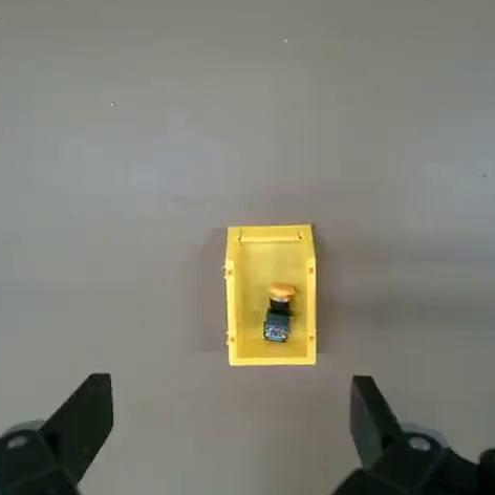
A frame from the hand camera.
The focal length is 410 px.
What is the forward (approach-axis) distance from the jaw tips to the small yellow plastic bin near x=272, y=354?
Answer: Along where the gripper points, the separation between its tips and the small yellow plastic bin near x=272, y=354 is 38.4 centimetres.
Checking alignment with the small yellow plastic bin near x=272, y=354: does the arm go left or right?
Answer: For alignment with the small yellow plastic bin near x=272, y=354, the direction of travel is right.
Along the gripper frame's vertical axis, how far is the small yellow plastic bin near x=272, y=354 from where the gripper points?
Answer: The TCP, moving up or down in the gripper's own frame to center on the small yellow plastic bin near x=272, y=354, needs to go 14.2 centimetres down.
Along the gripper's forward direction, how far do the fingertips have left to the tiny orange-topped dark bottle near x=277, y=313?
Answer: The remaining forward travel before the fingers are even with the tiny orange-topped dark bottle near x=277, y=313 is 41.9 centimetres.
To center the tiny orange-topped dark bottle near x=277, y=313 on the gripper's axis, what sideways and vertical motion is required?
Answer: The in-plane displacement from the gripper axis to the tiny orange-topped dark bottle near x=277, y=313 amounts to 3.2 centimetres to the right and 9.3 centimetres down.
